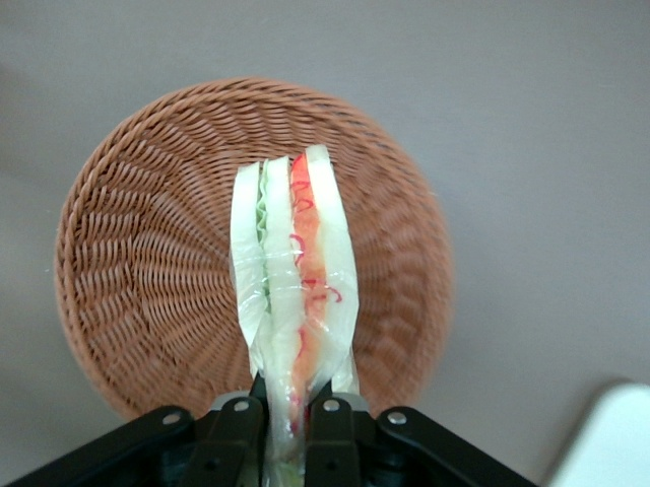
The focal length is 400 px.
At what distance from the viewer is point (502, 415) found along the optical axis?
350mm

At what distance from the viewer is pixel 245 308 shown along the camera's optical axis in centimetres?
14.2

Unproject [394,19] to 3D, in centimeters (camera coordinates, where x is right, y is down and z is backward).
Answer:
(5.3, -18.2, -31.1)

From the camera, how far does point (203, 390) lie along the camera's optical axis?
339mm

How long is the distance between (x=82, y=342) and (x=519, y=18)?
42.3 centimetres

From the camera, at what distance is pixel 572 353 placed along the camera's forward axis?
0.34m

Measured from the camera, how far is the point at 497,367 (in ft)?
1.13

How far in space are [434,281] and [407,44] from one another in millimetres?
190

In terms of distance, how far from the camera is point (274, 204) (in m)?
0.16

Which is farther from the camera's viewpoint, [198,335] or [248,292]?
[198,335]

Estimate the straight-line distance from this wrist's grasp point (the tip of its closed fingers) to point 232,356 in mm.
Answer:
192

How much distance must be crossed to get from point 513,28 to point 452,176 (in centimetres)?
12.3

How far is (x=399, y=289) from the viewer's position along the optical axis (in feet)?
1.03

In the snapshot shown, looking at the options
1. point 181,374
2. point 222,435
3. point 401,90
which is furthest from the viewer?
point 181,374

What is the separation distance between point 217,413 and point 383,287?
225 millimetres

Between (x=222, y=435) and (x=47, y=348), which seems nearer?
(x=222, y=435)

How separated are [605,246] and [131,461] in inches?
14.51

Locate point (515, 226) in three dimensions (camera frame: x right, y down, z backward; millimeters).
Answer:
(157, -18, -329)

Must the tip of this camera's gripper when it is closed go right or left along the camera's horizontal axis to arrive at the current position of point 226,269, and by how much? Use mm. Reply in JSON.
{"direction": "left", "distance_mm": 72}

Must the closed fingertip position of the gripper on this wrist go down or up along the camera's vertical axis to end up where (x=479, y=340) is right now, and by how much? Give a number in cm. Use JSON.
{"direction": "down", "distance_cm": 2.8}

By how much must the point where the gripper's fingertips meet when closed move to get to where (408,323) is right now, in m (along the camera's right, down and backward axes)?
(0.074, 0.005, -0.140)

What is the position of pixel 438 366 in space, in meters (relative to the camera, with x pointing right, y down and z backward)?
(0.097, 0.104, -0.347)

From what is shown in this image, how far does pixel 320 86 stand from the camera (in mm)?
320

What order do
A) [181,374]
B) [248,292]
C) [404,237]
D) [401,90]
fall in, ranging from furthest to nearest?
[181,374]
[401,90]
[404,237]
[248,292]

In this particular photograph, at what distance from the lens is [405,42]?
31.3 centimetres

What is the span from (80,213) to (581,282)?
1.322 feet

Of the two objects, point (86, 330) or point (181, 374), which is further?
point (181, 374)
